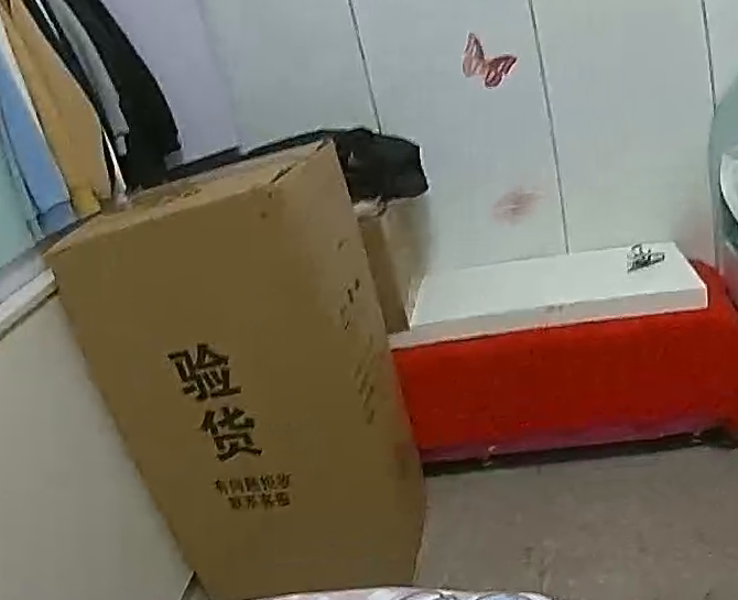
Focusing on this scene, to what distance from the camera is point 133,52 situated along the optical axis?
141.6 centimetres

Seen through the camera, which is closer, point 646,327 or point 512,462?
point 646,327

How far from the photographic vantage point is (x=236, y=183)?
1.016 m

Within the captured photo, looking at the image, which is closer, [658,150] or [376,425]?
[376,425]

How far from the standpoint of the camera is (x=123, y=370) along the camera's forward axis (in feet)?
3.630

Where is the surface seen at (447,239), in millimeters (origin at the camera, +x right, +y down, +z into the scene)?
(192, -152, 1671)

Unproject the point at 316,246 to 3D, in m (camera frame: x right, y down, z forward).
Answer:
(-0.079, -0.083, 1.032)

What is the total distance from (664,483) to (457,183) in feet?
2.746

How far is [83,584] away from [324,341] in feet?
1.890

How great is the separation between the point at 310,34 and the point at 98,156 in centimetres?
57.9

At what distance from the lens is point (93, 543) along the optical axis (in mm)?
1053

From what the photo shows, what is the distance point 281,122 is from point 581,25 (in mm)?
735

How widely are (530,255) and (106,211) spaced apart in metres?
0.984

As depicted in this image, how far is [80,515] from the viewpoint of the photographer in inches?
40.88

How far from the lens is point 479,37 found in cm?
146.5

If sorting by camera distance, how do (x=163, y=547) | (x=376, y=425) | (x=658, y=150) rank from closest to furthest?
(x=376, y=425) → (x=163, y=547) → (x=658, y=150)

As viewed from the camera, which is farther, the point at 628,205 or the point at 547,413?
the point at 628,205

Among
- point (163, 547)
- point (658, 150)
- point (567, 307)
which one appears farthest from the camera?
point (658, 150)

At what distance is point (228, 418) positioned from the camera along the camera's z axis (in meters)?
1.113

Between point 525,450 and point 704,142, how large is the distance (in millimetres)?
849

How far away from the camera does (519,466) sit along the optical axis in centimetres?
152.2

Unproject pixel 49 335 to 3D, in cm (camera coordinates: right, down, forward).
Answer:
(-53.3, 4.0, 105.3)

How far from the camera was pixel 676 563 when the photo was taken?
3.707ft
